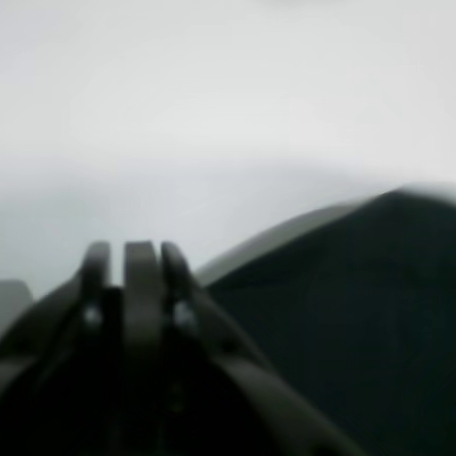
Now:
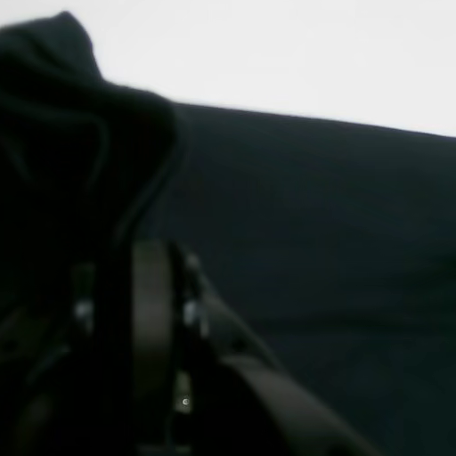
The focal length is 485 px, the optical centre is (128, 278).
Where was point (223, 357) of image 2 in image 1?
on the gripper
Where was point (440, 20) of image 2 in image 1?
out of view
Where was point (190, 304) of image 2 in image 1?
on the gripper
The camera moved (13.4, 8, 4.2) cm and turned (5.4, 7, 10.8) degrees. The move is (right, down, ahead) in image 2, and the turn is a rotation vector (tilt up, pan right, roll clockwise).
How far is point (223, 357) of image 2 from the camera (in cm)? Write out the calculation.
In image 1: it moves with the camera, so can't triangulate
Depth ≈ 8.2 cm
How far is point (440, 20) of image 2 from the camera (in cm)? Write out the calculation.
In image 1: out of view, so can't triangulate
Depth ≈ 25.8 cm
